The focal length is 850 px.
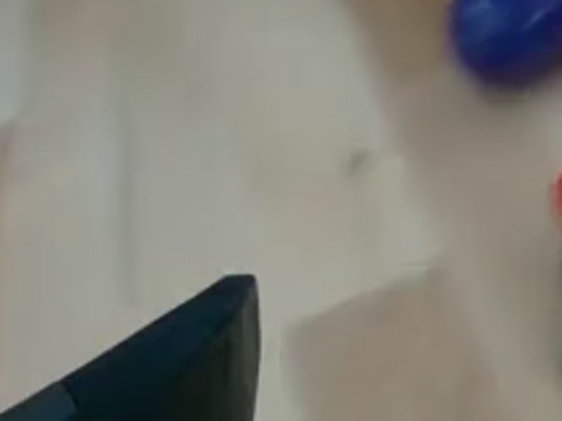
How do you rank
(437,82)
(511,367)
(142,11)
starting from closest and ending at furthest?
(511,367) < (437,82) < (142,11)

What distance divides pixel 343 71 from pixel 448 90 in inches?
1.66

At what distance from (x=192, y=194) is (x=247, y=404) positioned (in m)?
0.19

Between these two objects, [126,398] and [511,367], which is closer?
[126,398]

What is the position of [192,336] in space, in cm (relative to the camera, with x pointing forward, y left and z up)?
(8.7, 0.9, -1.2)

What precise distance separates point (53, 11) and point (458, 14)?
0.731ft

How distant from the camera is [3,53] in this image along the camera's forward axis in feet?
1.29

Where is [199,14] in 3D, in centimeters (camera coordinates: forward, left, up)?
(35.4, 3.3, 8.2)

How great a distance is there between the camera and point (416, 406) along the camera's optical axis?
20.2 cm

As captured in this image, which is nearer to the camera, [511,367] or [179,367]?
[179,367]

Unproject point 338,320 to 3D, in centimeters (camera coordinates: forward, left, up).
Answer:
(22.7, -1.6, -2.9)

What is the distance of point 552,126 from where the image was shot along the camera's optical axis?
0.793 ft

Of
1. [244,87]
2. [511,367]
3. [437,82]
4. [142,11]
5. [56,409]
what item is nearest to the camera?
[56,409]

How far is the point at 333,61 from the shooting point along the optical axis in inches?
11.85

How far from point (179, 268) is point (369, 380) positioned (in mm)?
77

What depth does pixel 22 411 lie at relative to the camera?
0.237 ft

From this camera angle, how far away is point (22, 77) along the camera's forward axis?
37.2cm

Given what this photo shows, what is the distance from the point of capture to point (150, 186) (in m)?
0.29

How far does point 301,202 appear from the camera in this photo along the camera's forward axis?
0.853ft

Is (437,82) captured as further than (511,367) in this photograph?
Yes

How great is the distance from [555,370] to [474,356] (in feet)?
0.07

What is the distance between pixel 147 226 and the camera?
28.0cm

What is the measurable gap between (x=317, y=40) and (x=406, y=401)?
6.09 inches
